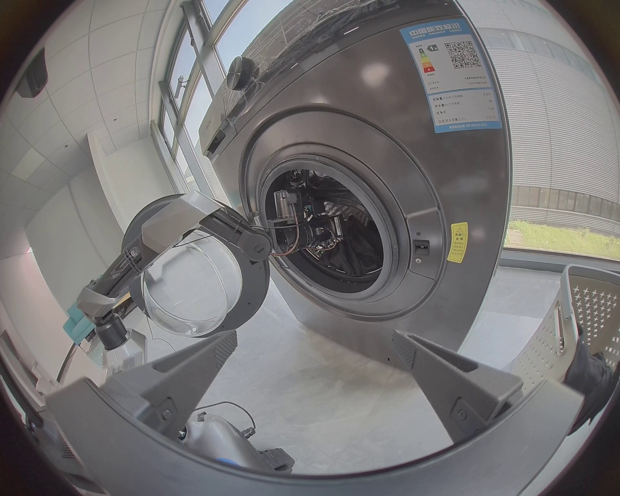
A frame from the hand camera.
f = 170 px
* **point (x=387, y=118) depth estimate:** 133 millimeters.
* **depth to point (x=202, y=255):** 370 millimeters.
* **depth of point (x=186, y=126):** 1727 millimeters.
* **camera-to-point (x=334, y=356) distance:** 545 millimeters.
* **point (x=434, y=321) depth:** 237 millimeters.
* **farther from viewpoint point (x=321, y=329) vs point (x=401, y=171):** Point (x=321, y=329).
